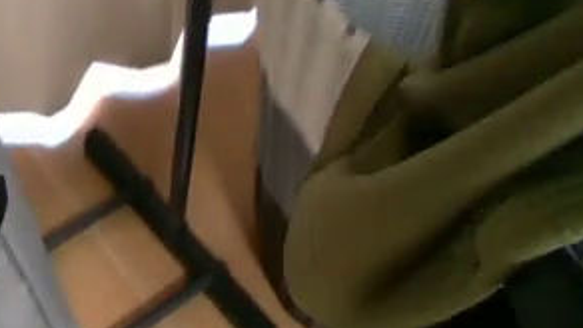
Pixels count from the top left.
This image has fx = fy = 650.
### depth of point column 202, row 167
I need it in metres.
About 0.944 metres

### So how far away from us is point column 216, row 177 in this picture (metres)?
About 0.939 metres

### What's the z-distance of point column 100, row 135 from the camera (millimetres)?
About 887 millimetres

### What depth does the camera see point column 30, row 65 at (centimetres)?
About 71.3 centimetres

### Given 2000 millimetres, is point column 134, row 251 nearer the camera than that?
Yes

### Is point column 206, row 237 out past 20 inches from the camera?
Yes

